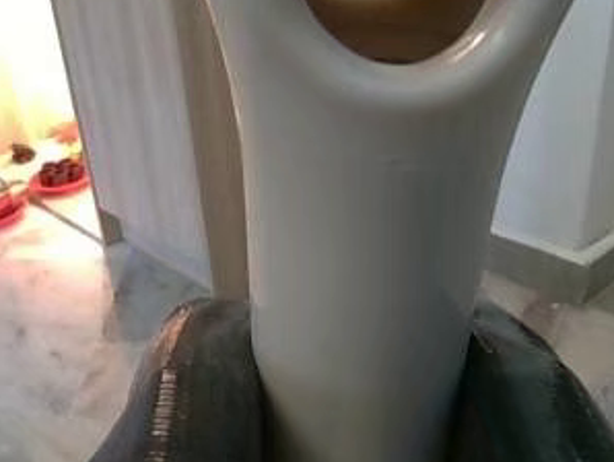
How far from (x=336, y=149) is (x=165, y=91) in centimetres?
125.1

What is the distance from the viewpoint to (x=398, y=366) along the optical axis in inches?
2.86

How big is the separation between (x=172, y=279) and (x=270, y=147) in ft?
4.846

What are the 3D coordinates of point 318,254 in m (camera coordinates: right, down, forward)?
(0.001, 0.002, 0.068)

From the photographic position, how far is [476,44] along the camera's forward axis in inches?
2.47

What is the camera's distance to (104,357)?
1.325 m

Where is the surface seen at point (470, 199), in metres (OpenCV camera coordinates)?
(0.013, -0.002, 0.067)

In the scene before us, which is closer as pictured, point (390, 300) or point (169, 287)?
point (390, 300)

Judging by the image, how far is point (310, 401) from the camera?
0.075 meters

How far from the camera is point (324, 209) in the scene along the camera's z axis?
6.6 centimetres

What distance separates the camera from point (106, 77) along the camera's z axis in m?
1.396

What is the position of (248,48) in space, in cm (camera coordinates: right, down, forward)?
(-0.4, -1.4, 6.3)

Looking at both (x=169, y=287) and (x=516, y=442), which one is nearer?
(x=516, y=442)

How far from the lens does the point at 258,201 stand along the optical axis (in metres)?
0.070

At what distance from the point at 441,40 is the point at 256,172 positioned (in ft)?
0.061

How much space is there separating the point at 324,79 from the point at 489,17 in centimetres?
1.3

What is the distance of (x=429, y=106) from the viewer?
6.2 cm

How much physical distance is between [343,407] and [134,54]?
1289mm

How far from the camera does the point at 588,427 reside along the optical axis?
68 millimetres

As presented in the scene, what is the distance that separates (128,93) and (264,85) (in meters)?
1.343
